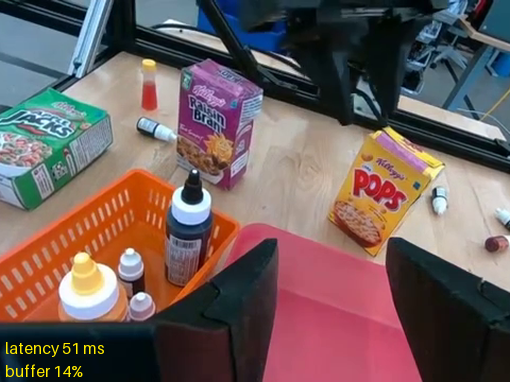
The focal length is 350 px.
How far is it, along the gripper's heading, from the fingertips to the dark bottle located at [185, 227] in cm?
12.6
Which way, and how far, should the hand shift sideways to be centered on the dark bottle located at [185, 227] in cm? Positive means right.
-9.2
